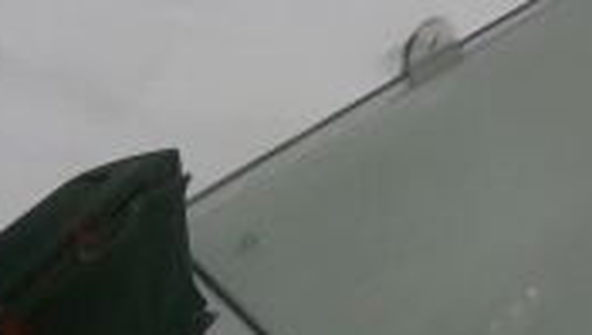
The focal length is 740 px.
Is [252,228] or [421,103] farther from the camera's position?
[421,103]

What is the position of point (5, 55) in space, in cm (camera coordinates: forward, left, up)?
(21.0, 7.4, 2.9)

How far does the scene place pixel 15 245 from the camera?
0.074 metres

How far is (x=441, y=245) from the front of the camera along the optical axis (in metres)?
0.182

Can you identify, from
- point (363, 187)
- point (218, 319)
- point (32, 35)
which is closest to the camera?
point (218, 319)

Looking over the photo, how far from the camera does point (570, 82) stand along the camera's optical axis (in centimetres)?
21.5

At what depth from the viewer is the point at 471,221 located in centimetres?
18.6

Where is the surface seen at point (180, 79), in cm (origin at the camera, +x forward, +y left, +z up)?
(20.8, 3.0, 2.4)

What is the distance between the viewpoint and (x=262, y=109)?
203 millimetres

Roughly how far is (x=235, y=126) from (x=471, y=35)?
0.080m

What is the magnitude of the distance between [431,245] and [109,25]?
4.27 inches

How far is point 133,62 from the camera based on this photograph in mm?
211

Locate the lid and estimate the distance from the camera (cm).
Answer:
[580, 214], 18.8 cm

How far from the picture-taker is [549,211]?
18.8 cm

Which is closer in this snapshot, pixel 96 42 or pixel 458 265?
pixel 458 265

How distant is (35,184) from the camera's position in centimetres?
18.8

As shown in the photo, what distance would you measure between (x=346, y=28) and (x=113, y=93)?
0.068 m

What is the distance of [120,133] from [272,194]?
0.042 m
